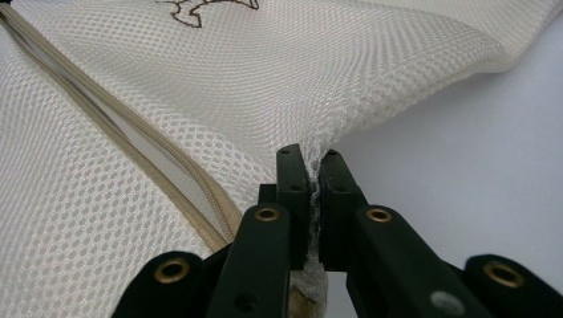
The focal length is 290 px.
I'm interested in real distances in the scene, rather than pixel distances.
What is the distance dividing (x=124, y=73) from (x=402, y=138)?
0.592 feet

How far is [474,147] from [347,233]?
0.490 feet

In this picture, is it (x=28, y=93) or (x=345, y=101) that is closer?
(x=345, y=101)

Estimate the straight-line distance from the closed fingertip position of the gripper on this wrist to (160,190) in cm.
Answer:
5.8

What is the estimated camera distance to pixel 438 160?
0.585 ft

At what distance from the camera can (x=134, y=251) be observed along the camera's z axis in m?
0.10

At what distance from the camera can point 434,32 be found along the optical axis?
0.16 meters

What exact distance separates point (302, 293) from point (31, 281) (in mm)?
100

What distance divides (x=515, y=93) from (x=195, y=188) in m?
0.22

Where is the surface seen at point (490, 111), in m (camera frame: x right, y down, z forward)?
(0.141, -0.031, 0.192)

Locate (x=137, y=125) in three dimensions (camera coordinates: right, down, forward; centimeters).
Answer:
(-6.9, -1.6, 13.9)

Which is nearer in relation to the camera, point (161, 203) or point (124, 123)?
point (161, 203)

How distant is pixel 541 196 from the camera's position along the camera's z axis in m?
0.16

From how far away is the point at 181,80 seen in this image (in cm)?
18.7

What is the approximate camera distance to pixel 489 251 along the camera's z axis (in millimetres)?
147

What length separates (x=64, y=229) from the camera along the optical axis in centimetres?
11.7

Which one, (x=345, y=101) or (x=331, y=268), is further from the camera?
(x=345, y=101)

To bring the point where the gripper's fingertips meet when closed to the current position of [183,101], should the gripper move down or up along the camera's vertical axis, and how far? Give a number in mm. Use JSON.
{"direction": "up", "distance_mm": 41}

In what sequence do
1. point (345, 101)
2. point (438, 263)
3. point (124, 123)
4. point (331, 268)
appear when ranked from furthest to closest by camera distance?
point (124, 123) → point (345, 101) → point (331, 268) → point (438, 263)

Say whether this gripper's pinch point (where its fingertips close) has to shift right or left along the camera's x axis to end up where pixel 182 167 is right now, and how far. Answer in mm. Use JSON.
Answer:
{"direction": "left", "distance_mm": 50}

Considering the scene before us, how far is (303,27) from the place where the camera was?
0.700 feet

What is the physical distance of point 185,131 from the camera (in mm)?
125

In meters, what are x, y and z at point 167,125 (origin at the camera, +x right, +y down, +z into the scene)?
(-0.051, -0.015, 0.129)

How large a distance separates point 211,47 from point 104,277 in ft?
0.53

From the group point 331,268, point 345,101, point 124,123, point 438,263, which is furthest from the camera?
point 124,123

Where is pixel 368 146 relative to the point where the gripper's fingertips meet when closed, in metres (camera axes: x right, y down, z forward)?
(0.048, -0.015, 0.076)
